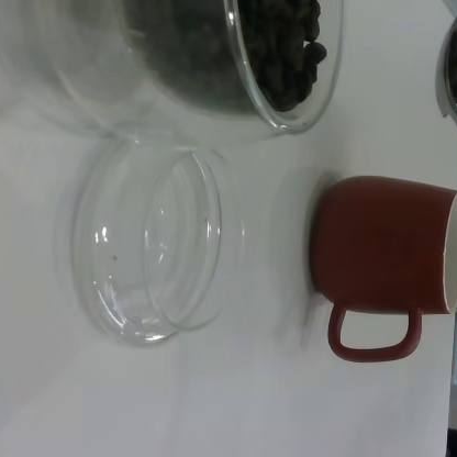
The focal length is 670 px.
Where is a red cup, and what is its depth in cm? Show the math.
Location: (387, 236)
Edge pixels: (388, 178), (388, 360)
Span in the image = 360 - 178 = 182 px
Real span: about 11.4 cm
Distance from the camera = focal length * real span / span in the image = 670 * 11.4 / 182 = 42.0 cm
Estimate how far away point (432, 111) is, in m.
0.735
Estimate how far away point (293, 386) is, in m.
0.429
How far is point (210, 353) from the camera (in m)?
0.330
